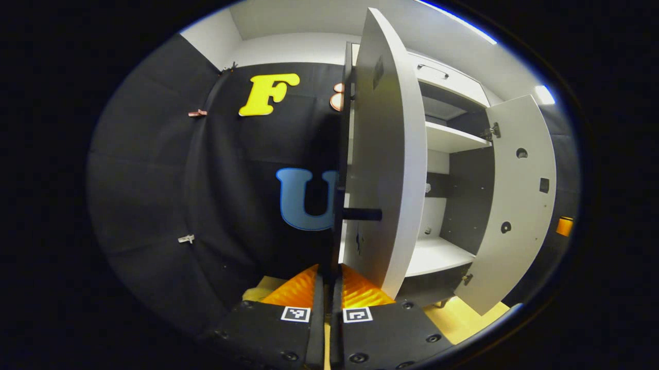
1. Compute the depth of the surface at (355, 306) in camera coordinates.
6.3 centimetres
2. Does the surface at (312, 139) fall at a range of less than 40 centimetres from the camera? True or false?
True
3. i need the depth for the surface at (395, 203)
8.2 centimetres
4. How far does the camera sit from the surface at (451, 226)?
21.8 centimetres
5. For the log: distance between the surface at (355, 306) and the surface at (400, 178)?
8.0 centimetres
